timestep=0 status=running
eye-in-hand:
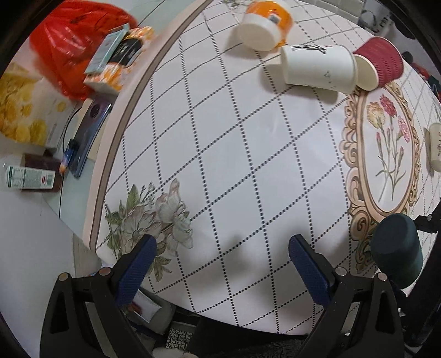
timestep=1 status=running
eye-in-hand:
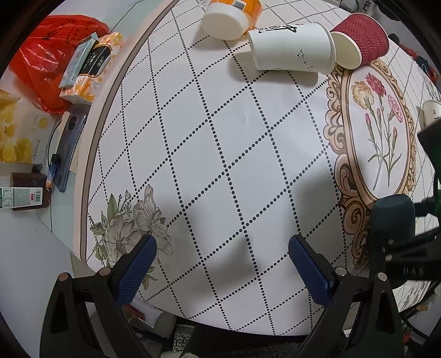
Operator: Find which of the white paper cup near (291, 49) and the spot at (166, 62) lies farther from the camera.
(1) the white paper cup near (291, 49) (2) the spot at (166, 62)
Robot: 2
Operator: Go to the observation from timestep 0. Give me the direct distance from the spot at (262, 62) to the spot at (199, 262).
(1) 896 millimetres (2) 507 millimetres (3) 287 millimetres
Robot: 3
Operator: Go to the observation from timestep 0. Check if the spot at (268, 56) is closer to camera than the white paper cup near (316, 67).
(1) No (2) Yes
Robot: 1
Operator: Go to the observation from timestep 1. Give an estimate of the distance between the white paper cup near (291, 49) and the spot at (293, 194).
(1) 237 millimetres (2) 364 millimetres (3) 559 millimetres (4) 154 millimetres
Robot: 4
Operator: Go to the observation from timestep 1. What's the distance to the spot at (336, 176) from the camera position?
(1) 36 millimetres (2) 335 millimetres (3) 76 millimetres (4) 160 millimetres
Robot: 4
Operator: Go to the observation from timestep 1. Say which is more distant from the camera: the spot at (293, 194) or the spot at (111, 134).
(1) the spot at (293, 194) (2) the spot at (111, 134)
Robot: 2
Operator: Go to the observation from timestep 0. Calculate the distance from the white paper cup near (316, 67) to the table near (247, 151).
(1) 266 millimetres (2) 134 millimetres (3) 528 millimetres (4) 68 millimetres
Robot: 2
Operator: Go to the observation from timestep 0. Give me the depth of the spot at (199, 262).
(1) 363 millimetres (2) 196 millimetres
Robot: 2
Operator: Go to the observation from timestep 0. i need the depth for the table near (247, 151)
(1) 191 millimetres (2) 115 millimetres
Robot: 1
